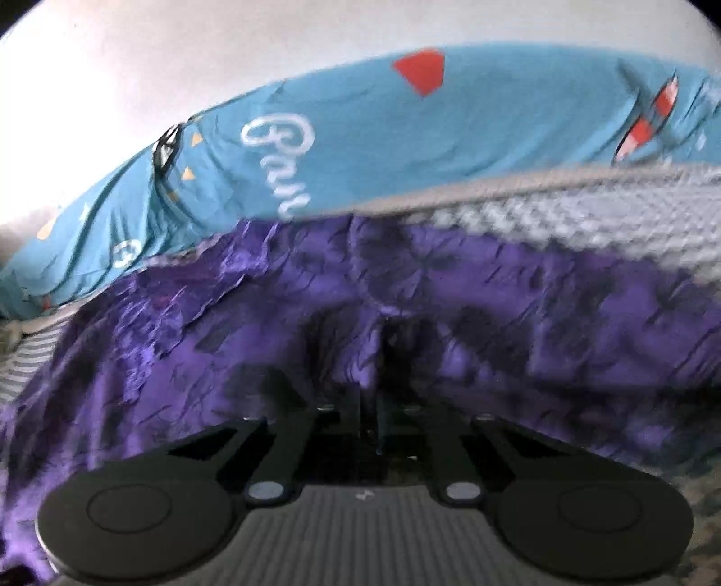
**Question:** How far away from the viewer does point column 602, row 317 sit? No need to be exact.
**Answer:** It's roughly 14 cm from the lens.

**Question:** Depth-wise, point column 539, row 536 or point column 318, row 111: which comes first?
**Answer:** Point column 539, row 536 is in front.

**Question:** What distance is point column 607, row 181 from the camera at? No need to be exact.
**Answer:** 27 cm or so.

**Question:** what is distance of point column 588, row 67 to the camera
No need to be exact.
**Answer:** Maybe 25 cm.

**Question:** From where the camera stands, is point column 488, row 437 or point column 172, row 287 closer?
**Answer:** point column 488, row 437

